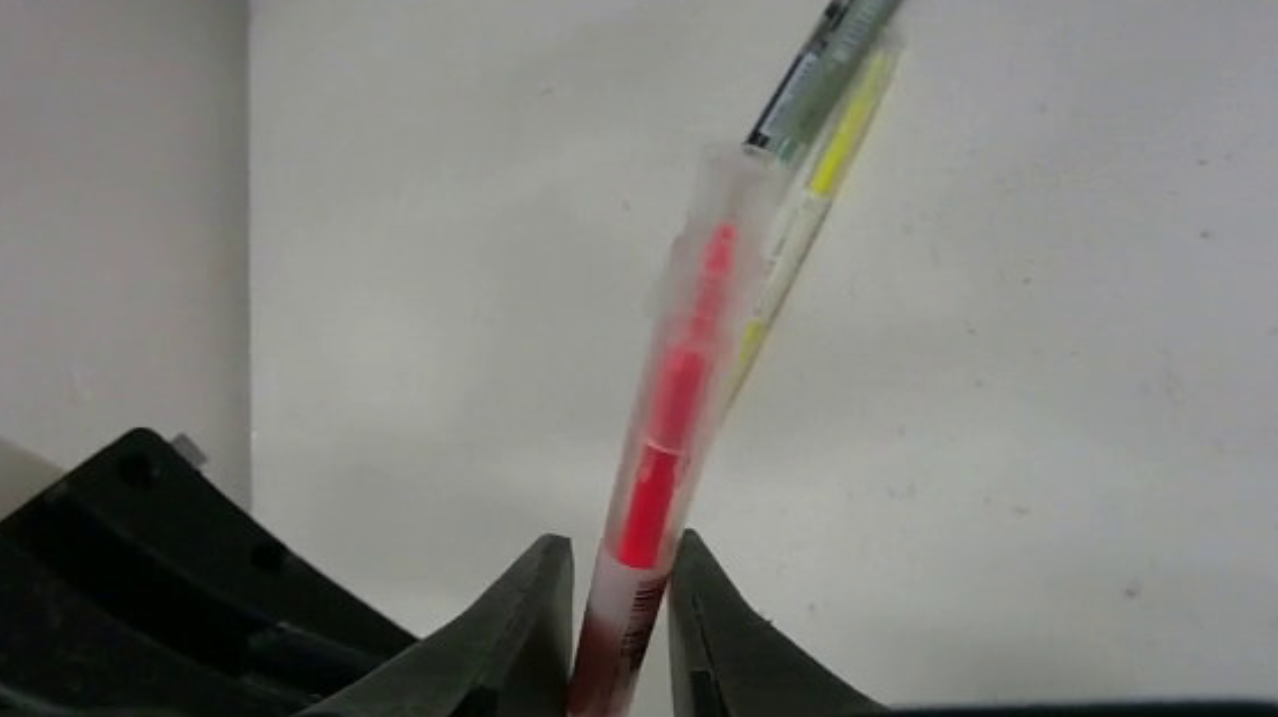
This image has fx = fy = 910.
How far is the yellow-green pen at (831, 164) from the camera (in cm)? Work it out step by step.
Physical size: about 11.6 cm
Edge pixels: (737, 361), (892, 38)
Apparent size = sqrt((892 - 737)^2 + (361 - 38)^2) = 358 px
Distance from the camera = focal length * physical size / apparent size = 910 * 11.6 / 358 = 29.5 cm
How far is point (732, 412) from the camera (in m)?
0.334
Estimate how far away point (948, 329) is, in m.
0.269
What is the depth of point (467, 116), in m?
0.463
